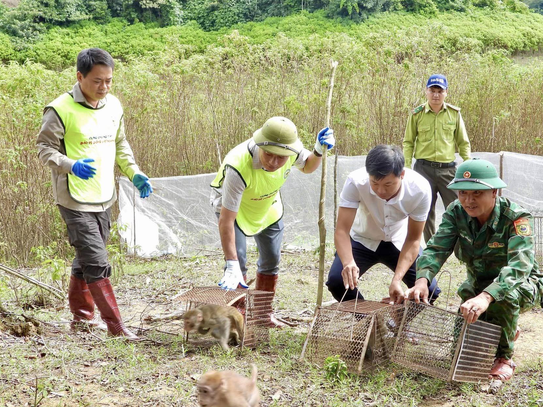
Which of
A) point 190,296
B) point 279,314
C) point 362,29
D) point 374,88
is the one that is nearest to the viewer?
point 190,296

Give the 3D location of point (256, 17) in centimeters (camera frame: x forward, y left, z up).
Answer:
(2534, 68, 871)

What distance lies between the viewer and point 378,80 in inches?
377

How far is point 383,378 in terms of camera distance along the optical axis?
10.9 ft

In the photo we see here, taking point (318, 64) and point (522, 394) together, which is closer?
point (522, 394)

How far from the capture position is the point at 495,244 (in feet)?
11.1

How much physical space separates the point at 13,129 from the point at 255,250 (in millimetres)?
3438

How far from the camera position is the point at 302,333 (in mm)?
4261

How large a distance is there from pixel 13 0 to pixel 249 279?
2436 cm

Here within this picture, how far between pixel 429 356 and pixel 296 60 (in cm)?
774

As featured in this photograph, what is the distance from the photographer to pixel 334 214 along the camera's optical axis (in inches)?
278

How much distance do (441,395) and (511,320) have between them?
0.66 meters

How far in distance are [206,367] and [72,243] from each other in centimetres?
132

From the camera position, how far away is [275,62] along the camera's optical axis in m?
9.75

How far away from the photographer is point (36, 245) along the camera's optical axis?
6.80 m

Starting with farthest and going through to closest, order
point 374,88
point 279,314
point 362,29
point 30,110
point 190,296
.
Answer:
1. point 362,29
2. point 374,88
3. point 30,110
4. point 279,314
5. point 190,296

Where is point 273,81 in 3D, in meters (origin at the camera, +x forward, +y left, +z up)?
(9.46, -0.04, 2.14)

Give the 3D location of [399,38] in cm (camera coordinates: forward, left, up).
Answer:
(1046, -250, 321)

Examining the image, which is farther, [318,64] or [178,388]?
[318,64]

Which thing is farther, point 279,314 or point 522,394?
point 279,314

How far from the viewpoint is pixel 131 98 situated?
811 centimetres

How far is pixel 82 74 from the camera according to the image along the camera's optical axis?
12.6 feet

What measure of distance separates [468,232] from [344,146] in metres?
5.98
